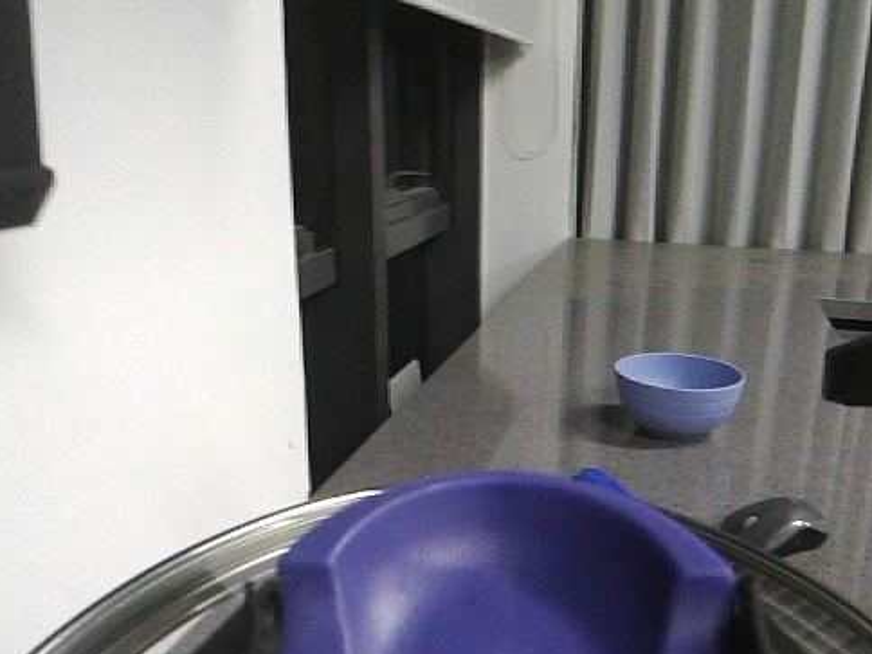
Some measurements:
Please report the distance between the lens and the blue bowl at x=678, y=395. ~94.9 cm
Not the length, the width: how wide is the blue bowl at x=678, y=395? ~12.8 cm
